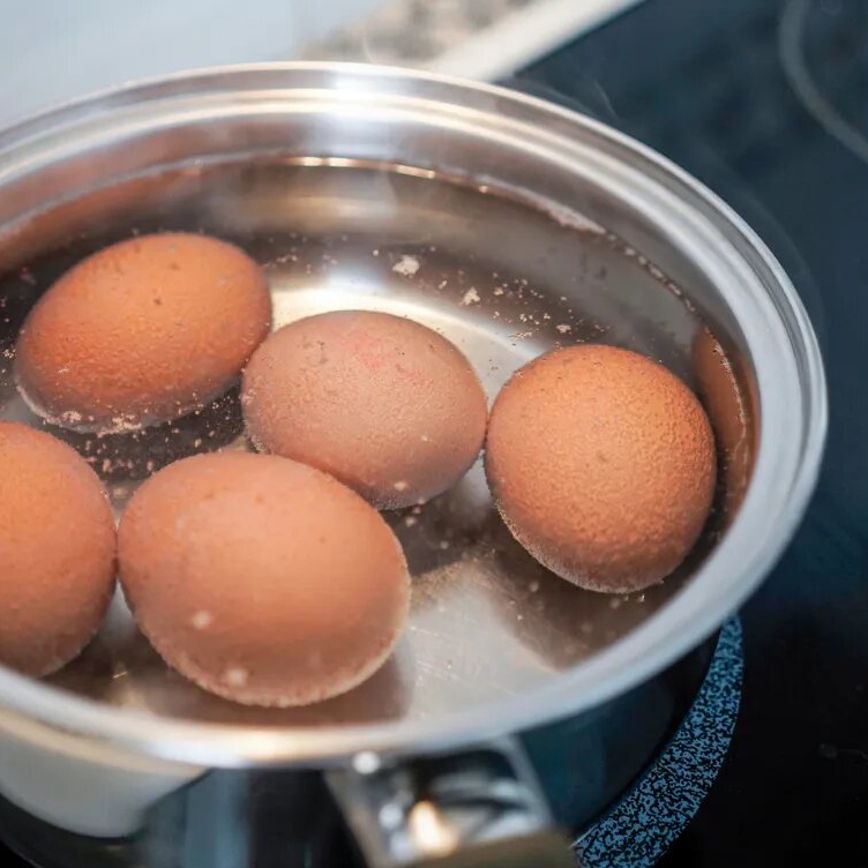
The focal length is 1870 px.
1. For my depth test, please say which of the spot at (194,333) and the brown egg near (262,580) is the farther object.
The spot at (194,333).
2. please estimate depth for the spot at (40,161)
42.2 cm.
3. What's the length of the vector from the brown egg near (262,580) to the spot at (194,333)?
8.3 cm.
